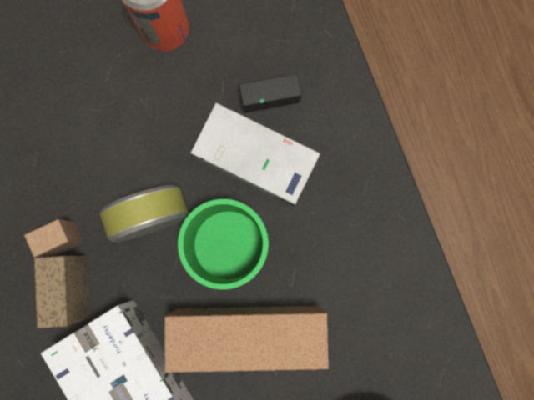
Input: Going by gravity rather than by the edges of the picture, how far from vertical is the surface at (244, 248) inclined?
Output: roughly 90°
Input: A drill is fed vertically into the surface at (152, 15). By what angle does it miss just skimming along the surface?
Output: roughly 0°
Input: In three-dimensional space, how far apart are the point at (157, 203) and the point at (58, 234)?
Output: roughly 10.7 cm
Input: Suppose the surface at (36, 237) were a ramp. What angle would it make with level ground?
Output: roughly 0°
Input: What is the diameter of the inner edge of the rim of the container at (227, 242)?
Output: roughly 7.6 cm
